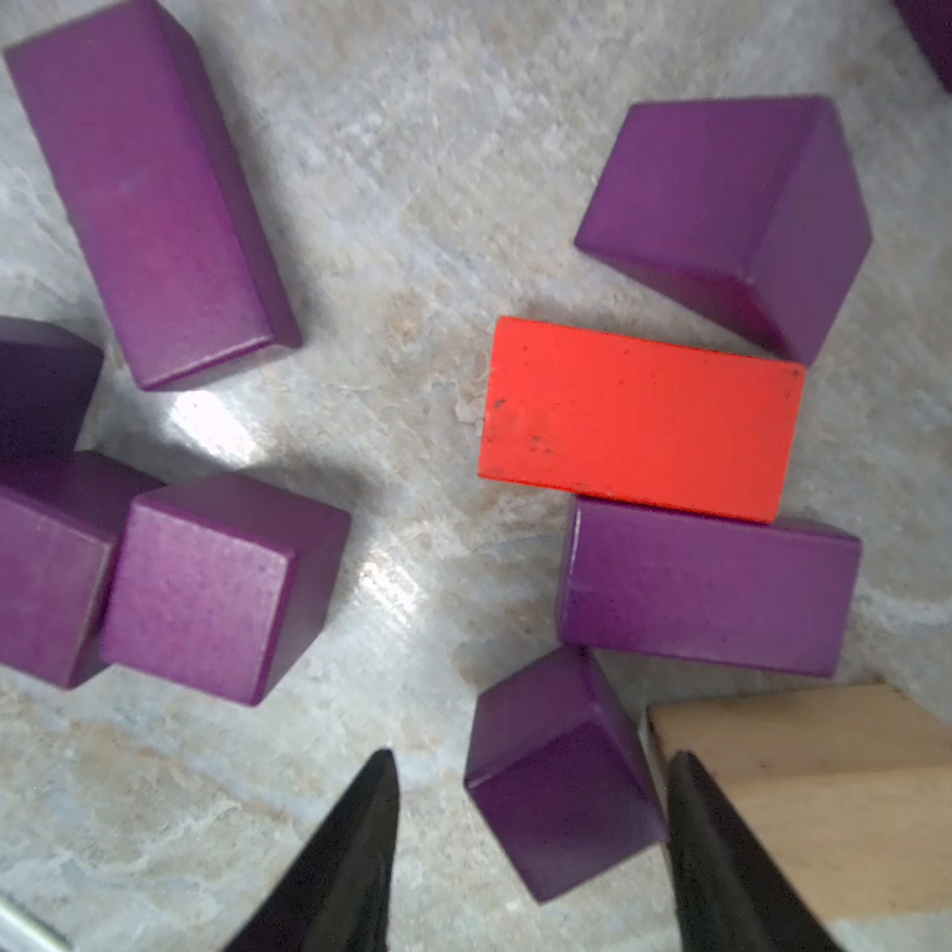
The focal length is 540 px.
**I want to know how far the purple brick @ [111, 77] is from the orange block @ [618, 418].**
Approx. 10.4 cm.

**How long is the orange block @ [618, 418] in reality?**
Approx. 5.9 cm.

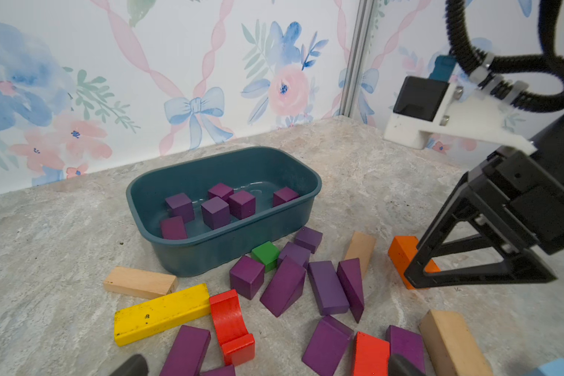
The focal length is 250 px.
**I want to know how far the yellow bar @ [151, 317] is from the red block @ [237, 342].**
Approx. 9.2 cm.

